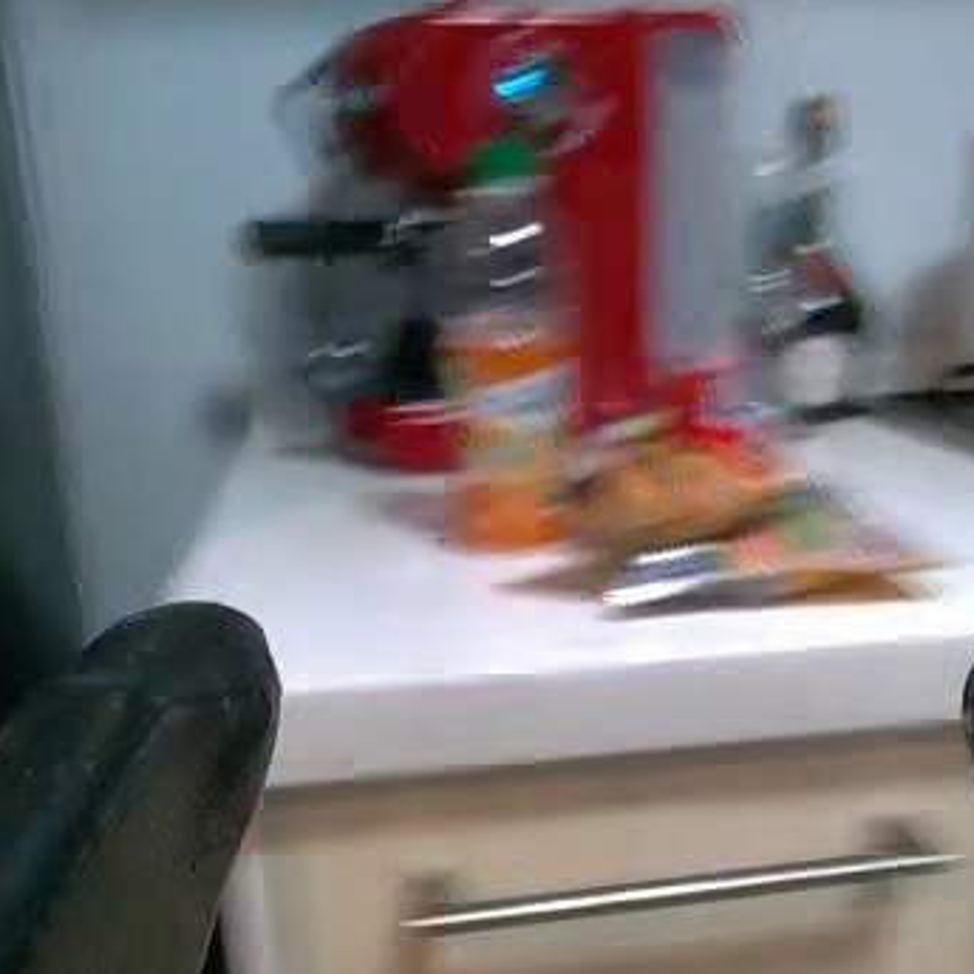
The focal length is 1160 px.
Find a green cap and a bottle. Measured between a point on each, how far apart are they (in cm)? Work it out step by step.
Green cap: pixel (508, 157), depth: about 50.0 cm
Bottle: pixel (508, 352), depth: about 49.6 cm
Offset across the image: about 8.6 cm
Depth offset = 50.0 - 49.6 = 0.4 cm
Total distance = sqrt(offset across the image^2 + depth offset^2) = sqrt(8.6^2 + 0.4^2) = 8.6 cm
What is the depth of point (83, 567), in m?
0.897
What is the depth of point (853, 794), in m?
0.442
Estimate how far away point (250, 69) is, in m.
0.849
